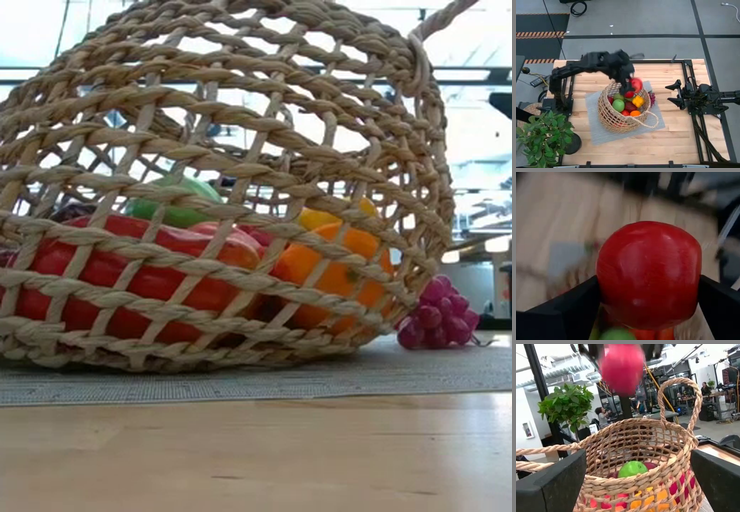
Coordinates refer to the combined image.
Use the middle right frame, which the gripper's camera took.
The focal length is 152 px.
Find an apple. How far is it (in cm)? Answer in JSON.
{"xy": [605, 288], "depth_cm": 9.2}
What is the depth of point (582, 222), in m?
0.499
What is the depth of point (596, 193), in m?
0.555
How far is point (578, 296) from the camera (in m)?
0.071
